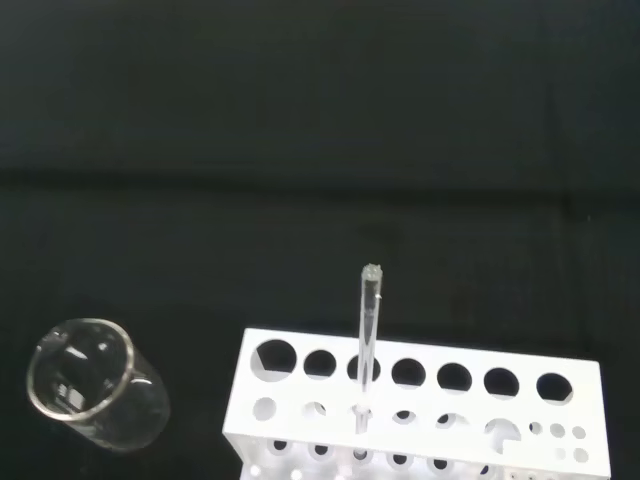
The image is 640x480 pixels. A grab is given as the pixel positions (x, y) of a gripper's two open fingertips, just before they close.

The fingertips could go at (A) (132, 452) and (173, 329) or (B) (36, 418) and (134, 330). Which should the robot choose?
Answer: B

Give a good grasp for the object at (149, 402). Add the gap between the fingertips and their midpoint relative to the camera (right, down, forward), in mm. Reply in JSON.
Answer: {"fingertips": [[41, 433], [146, 334]], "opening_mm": 89, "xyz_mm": [-154, 96, 418]}

